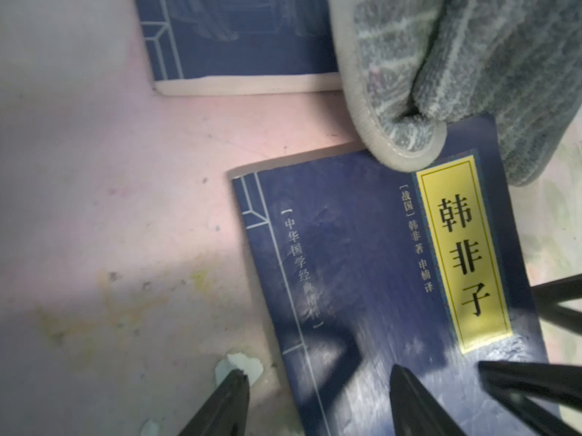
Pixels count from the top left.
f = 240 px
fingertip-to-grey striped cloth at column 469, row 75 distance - 12.3 centimetres
